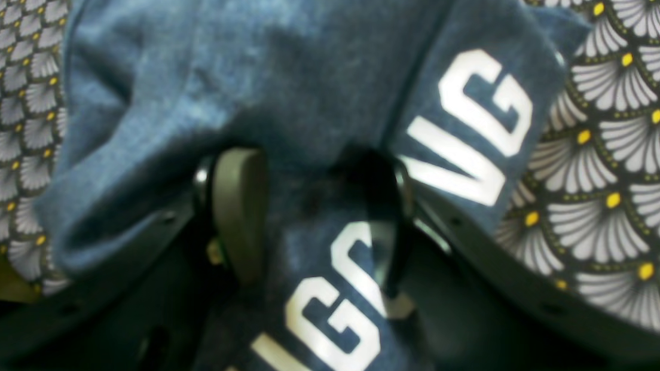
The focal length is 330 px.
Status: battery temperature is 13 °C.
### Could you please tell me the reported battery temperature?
The reported battery temperature is 13 °C.

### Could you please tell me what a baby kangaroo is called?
A joey

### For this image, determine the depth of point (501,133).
11.6 cm

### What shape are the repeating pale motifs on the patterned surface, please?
Fan-like, similar to scallop shells

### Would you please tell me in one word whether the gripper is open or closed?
Open

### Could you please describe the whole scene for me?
A crumpled piece of dark blue fabric with large white lettering lies on a dark surface decorated with a repeating fan-like pattern and yellow dots. Two blurry black gripper fingers reach in from the bottom of the view, in front of the fabric.

